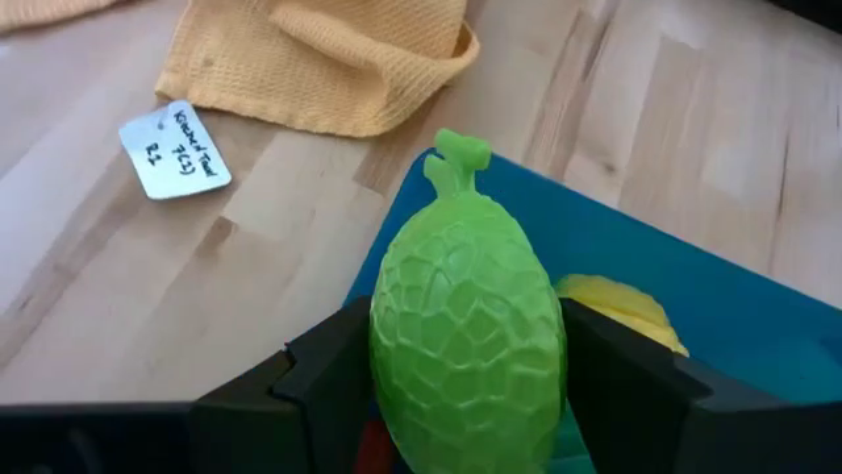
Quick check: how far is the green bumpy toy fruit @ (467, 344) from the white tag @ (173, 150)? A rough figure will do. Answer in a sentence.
The segment joining the green bumpy toy fruit @ (467, 344) and the white tag @ (173, 150) has a length of 19 cm.
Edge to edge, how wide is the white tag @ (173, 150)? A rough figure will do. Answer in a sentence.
Edge to edge, the white tag @ (173, 150) spans 4 cm.
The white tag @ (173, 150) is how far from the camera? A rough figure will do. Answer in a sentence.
In this image, the depth of the white tag @ (173, 150) is roughly 20 cm.
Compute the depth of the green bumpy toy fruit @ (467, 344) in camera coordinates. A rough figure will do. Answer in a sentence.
Relative to the camera, the green bumpy toy fruit @ (467, 344) sits at a depth of 8 cm.
